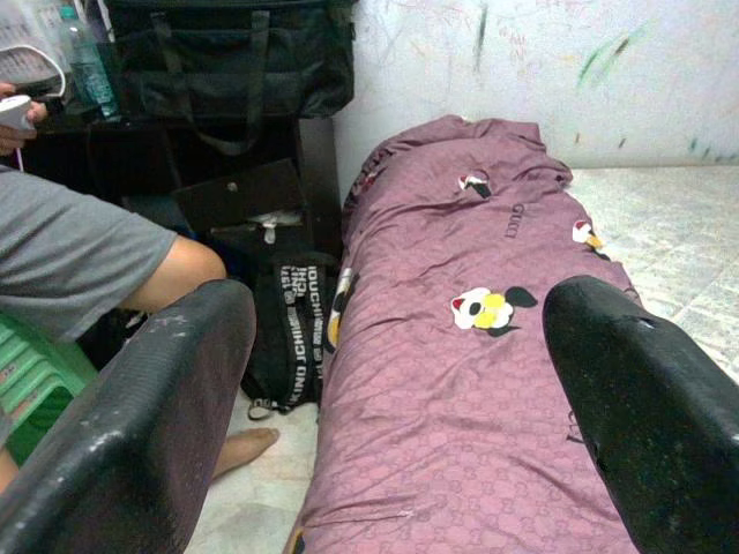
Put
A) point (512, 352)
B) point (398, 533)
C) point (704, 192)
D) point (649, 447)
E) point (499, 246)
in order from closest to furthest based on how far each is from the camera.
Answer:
point (649, 447), point (398, 533), point (512, 352), point (499, 246), point (704, 192)

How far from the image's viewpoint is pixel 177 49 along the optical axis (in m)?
0.843

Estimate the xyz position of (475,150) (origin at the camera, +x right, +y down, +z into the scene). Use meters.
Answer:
(0.246, -0.307, 1.143)

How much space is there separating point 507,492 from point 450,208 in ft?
2.094

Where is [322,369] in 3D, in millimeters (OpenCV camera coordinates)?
(-110, 200, 1007)

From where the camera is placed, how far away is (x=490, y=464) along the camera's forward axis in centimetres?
49.9

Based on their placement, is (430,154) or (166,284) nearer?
(166,284)

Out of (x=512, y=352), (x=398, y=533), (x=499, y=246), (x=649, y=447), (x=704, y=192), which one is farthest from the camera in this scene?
(x=704, y=192)

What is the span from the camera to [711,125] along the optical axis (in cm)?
122.4

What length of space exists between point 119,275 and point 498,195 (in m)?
0.753

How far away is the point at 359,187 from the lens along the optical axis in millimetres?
1247

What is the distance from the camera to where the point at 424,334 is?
70.0 cm

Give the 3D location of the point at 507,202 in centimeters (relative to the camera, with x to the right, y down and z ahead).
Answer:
(28.5, -15.9, 100.6)

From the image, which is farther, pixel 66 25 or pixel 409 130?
pixel 409 130

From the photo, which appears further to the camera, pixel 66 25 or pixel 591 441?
pixel 66 25

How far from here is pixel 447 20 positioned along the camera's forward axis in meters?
1.141

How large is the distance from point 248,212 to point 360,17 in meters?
0.562

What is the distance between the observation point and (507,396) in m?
0.581

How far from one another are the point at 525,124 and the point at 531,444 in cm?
93.9

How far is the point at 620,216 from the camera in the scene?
102.1 centimetres

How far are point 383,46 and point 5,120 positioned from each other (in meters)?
0.834

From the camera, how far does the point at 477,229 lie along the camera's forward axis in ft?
3.071
